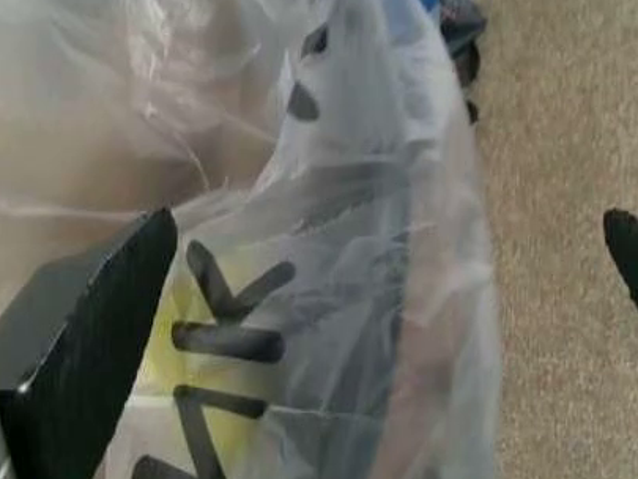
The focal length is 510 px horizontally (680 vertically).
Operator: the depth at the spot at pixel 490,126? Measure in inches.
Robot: Maybe 15.6 in.
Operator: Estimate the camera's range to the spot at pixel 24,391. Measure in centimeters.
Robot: Looks like 6.7 cm.
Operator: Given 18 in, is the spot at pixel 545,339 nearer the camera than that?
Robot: yes
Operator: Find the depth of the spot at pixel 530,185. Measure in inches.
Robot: Somewhere near 14.9 in.
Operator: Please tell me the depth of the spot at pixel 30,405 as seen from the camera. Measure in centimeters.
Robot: Maybe 6.8 cm.
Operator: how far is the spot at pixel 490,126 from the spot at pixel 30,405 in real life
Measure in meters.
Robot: Estimated: 0.380 m.
